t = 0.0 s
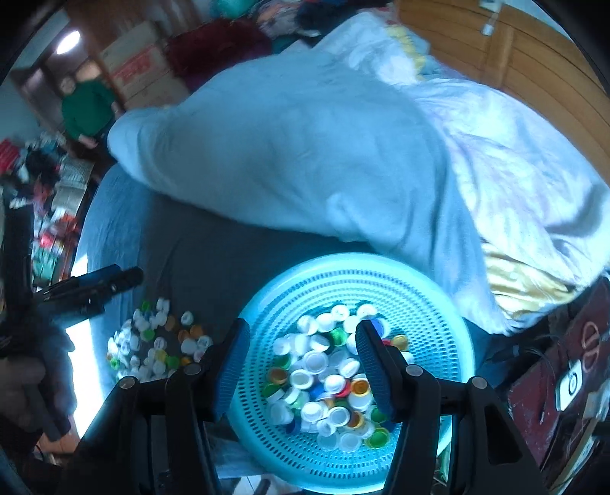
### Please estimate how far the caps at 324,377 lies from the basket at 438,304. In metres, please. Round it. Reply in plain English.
A string stretched from the caps at 324,377 to the basket at 438,304 would measure 0.21 m.

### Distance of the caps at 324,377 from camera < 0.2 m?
nope

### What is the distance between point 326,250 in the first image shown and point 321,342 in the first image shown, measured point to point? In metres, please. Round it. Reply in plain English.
The real-world distance between point 326,250 in the first image shown and point 321,342 in the first image shown is approximately 0.19 m.

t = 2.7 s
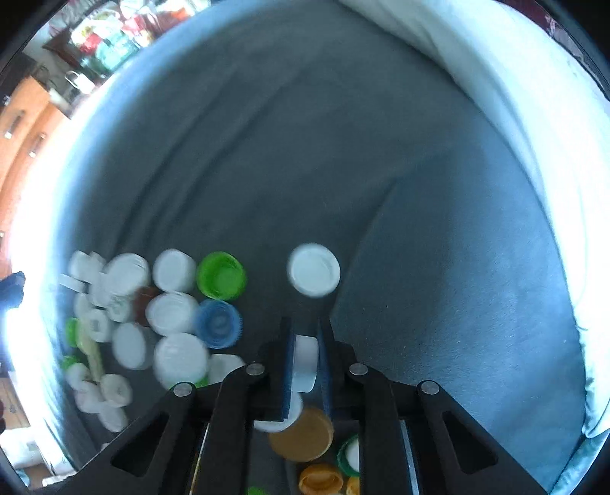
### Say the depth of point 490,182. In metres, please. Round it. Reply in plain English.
Seen from the camera, point 490,182 lies at a depth of 0.15 m.

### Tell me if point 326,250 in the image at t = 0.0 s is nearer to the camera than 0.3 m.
nope

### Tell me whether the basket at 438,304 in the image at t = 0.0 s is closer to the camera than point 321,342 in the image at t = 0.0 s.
yep

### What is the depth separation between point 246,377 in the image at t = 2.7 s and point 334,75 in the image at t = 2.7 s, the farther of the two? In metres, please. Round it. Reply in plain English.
The depth of point 334,75 in the image at t = 2.7 s minus the depth of point 246,377 in the image at t = 2.7 s comes out to 0.12 m.

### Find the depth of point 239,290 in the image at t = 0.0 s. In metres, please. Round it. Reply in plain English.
In camera coordinates, point 239,290 in the image at t = 0.0 s has a depth of 0.49 m.

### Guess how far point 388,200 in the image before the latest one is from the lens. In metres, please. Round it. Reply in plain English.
Point 388,200 in the image before the latest one sits 0.39 m from the camera.

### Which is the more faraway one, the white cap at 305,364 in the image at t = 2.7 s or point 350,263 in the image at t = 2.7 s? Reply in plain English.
Between point 350,263 in the image at t = 2.7 s and the white cap at 305,364 in the image at t = 2.7 s, the one that lies farther from the camera is point 350,263 in the image at t = 2.7 s.

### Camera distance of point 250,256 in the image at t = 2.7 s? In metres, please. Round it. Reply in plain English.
Looking through the camera, point 250,256 in the image at t = 2.7 s is about 0.16 m away.

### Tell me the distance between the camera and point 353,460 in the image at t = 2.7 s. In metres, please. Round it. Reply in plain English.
Relative to the camera, point 353,460 in the image at t = 2.7 s sits at a depth of 0.11 m.

